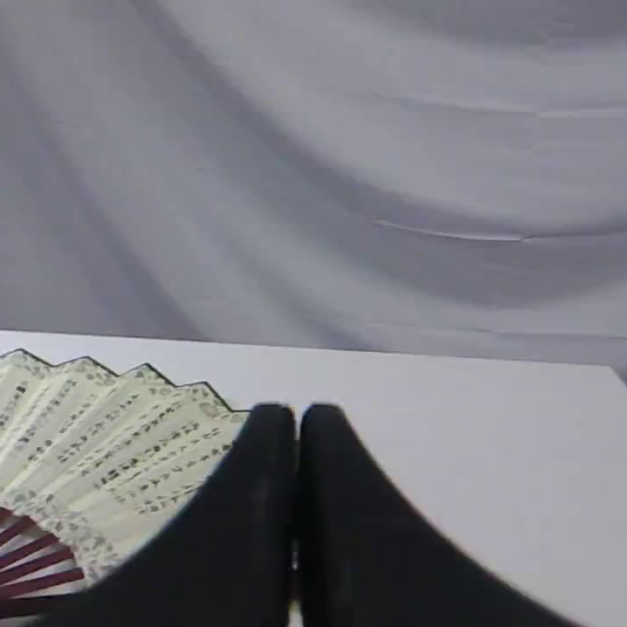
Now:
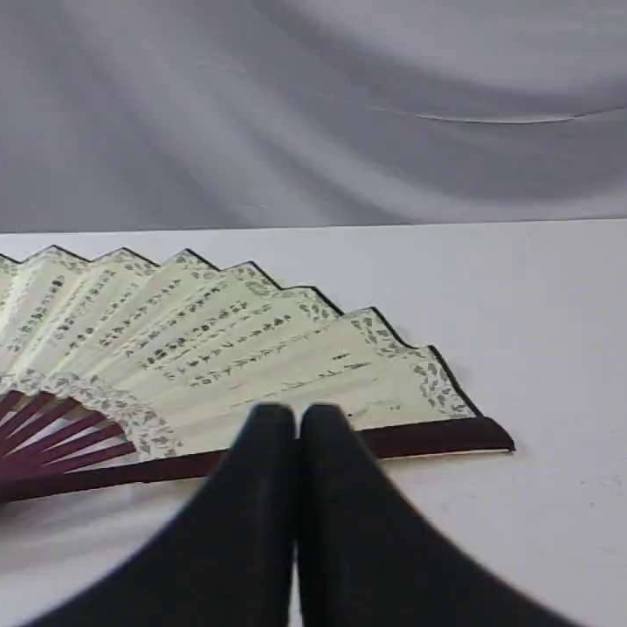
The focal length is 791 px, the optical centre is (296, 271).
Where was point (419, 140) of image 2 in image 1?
[374, 250]
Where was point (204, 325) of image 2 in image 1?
[157, 446]
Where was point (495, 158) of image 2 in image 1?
[442, 273]
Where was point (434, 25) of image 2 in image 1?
[395, 149]
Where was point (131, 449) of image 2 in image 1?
[80, 575]
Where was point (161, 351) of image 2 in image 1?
[114, 471]
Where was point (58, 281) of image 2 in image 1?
[21, 387]
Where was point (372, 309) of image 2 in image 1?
hidden
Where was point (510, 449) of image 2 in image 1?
hidden
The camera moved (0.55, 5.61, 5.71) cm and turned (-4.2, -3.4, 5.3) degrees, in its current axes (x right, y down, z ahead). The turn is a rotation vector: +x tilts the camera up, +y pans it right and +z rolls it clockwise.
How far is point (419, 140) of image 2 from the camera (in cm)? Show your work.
Same point in image 1: (374, 250)
Lens distortion: small
Corrected for the turn = (374, 250) rotated by (4.2, 3.4, -5.3) degrees = (417, 182)
Shift in y = 182 - 140 = 42 px
Pixels from centre = 182 - 271 = -89 px
Depth = (focal length × move down - pixels from centre × move ahead) / shift = (791 × 5.61 - (-89) × 5.71) / 42 = (4437.51 - (-508.19)) / 42 = 4945.7 / 42 = 117.8 cm
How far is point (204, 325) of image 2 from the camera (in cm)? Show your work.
Same point in image 1: (157, 446)
Lens distortion: small
Corrected for the turn = (157, 446) rotated by (4.2, 3.4, -5.3) degrees = (220, 395)
Shift in y = 395 - 325 = 70 px
Pixels from centre = 395 - 271 = 124 px
Depth = (focal length × move down - pixels from centre × move ahead) / shift = (791 × 5.61 - 124 × 5.71) / 70 = (4437.51 - 708.04) / 70 = 3729.47 / 70 = 53.3 cm
